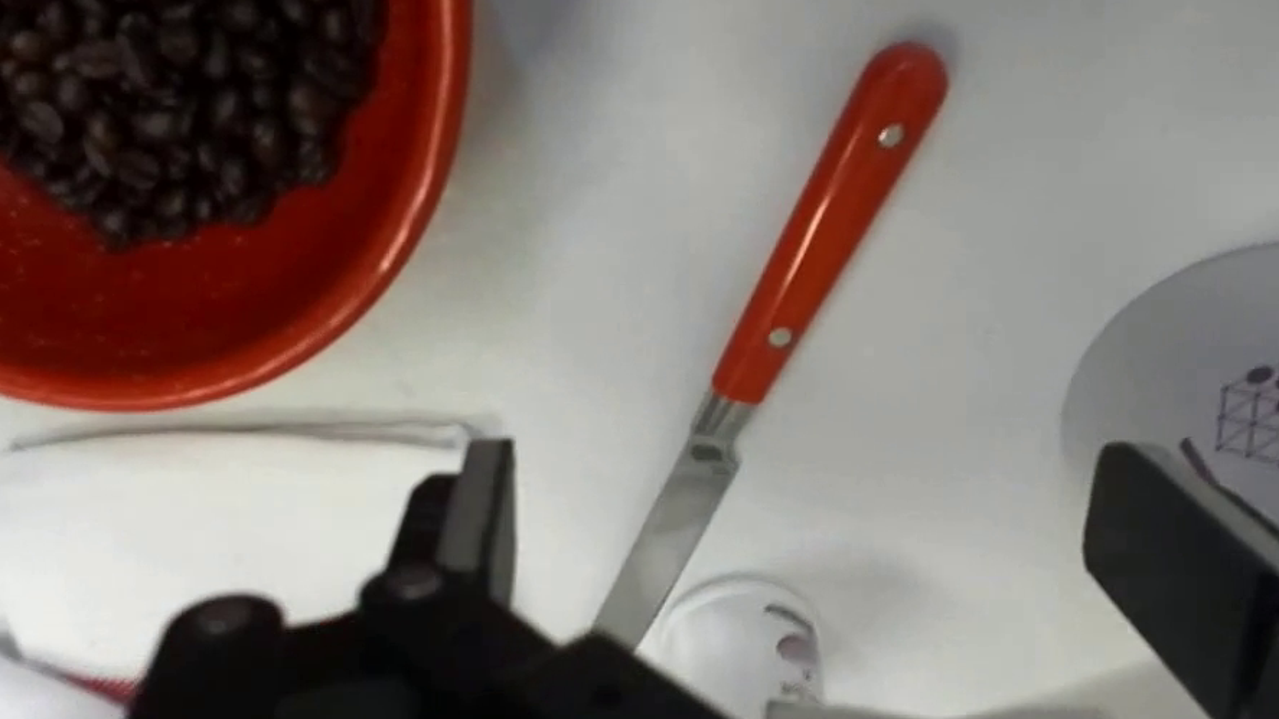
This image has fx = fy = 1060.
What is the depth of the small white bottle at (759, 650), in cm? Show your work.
True span ≈ 5.0 cm
Edges: (675, 597), (820, 690)
Apparent span = √((820 − 675)² + (690 − 597)²) = 172 px
Distance = focal length × true span ÷ apparent span = 1060 × 5.0 ÷ 172 = 30.8 cm
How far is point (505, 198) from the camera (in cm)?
24.4
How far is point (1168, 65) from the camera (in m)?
0.218
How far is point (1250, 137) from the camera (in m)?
0.223
